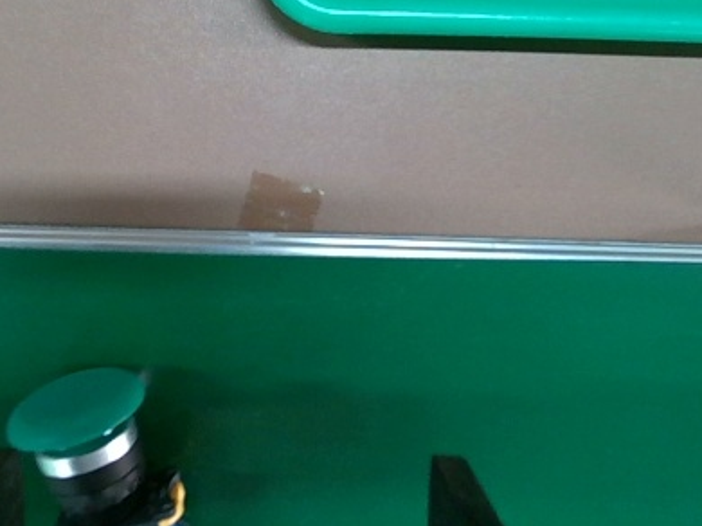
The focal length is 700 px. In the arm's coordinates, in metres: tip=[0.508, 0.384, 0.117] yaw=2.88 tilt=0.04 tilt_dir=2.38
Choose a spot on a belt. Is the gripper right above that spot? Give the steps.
Belt: at (418, 344)
Where the gripper would land: (235, 389)
Gap right in the image: about 0.057 m
Gap up in the image: about 0.012 m
Image right, in the arm's axes = (cos(yaw), sin(yaw)) = (cos(2.88), sin(2.88)) = (-0.966, 0.259)
Image up, in the arm's axes = (-sin(yaw), cos(yaw)) = (-0.259, -0.966)
Move = gap right * image right + gap up * image up = 0.057 * (-0.966, 0.259) + 0.012 * (-0.259, -0.966) = (-0.058, 0.003) m
New position = tip + move = (0.508, 0.384) + (-0.058, 0.003) = (0.450, 0.387) m
Length of the move = sqrt((-0.058)^2 + 0.003^2) = 0.058 m
Lined up (within 0.02 m)? 0.058 >= 0.02, so no
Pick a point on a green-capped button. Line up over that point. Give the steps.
Green-capped button: at (103, 507)
Where the gripper would land: (235, 389)
Gap right in the image: about -0.037 m
Gap up in the image: about -0.022 m
Image right, in the arm's axes = (cos(yaw), sin(yaw)) = (cos(2.88), sin(2.88)) = (-0.966, 0.259)
Image up, in the arm's axes = (-sin(yaw), cos(yaw)) = (-0.259, -0.966)
Move = gap right * image right + gap up * image up = -0.037 * (-0.966, 0.259) + (-0.022) * (-0.259, -0.966) = (0.041, 0.012) m
New position = tip + move = (0.508, 0.384) + (0.041, 0.012) = (0.549, 0.396) m
Length of the move = sqrt(0.041^2 + 0.012^2) = 0.043 m
Lined up to begin with (within 0.02 m)? 0.043 >= 0.02, so no
